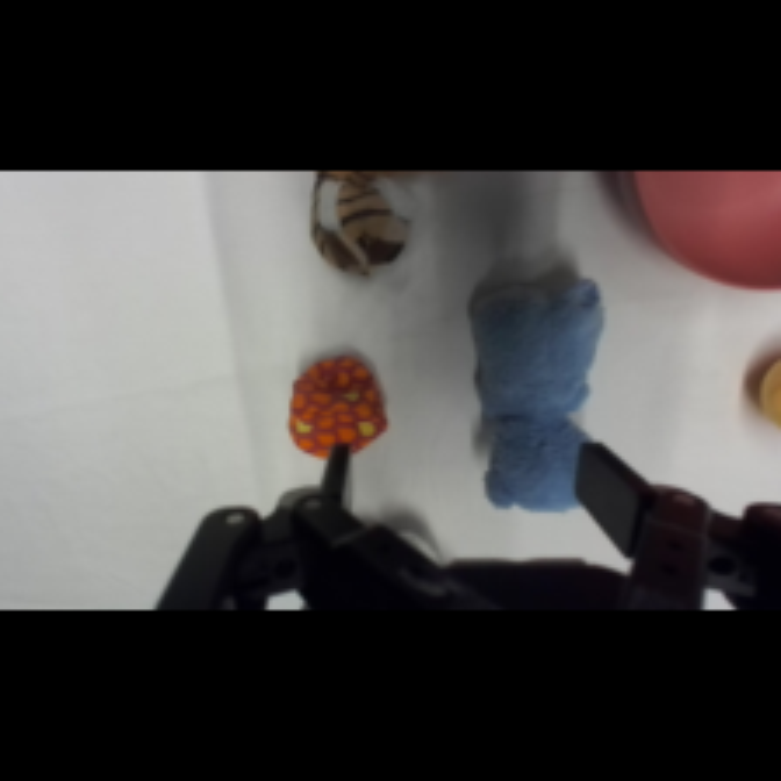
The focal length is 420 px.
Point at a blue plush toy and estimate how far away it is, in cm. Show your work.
Location: (535, 388)
Endpoints: (479, 390), (587, 390)
Size in the image = 587 - 479 = 108 px
True size ≈ 6.7 cm
Depth = focal length · true size / size in the image = 420 · 6.7 / 108 = 26.1 cm
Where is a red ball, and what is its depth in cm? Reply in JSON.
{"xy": [336, 406], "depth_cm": 28.7}
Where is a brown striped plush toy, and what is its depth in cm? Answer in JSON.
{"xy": [360, 217], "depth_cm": 23.2}
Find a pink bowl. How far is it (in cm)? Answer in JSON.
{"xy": [716, 217], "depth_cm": 26.6}
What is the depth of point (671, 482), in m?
0.34
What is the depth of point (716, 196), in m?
0.26
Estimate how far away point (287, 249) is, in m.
0.29
